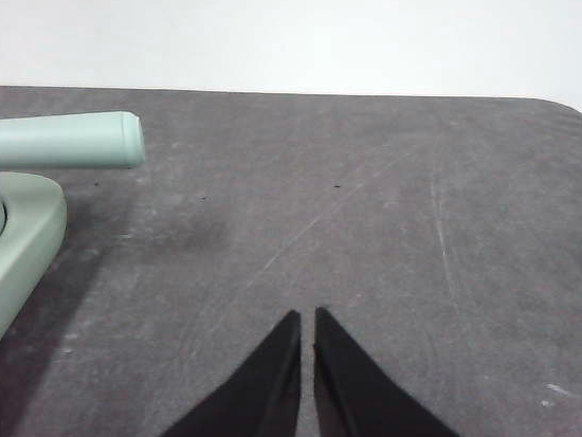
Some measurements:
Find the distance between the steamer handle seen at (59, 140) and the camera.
Roughly 25.7 centimeters.

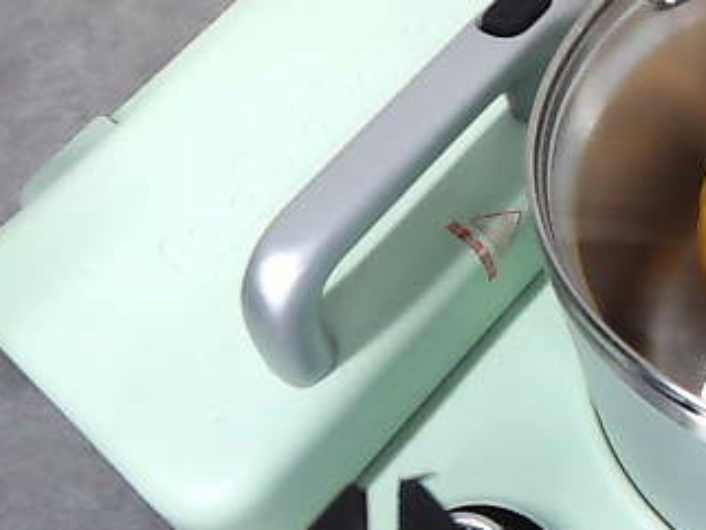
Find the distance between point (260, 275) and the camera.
Roughly 26.3 centimeters.

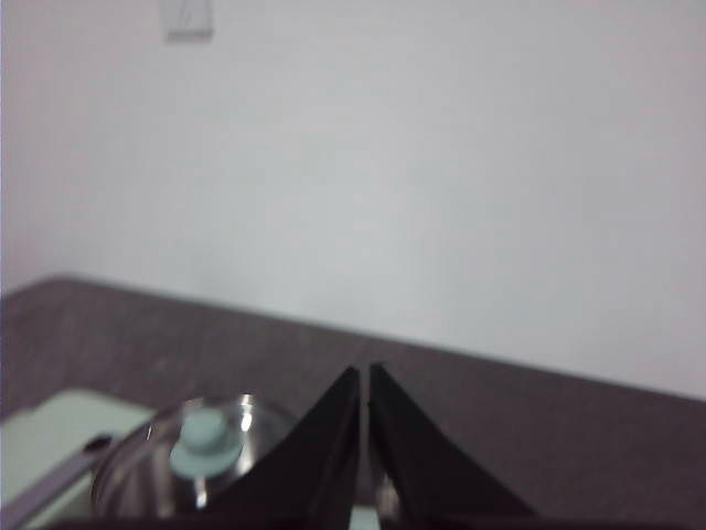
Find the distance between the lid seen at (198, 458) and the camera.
Roughly 34.3 centimeters.

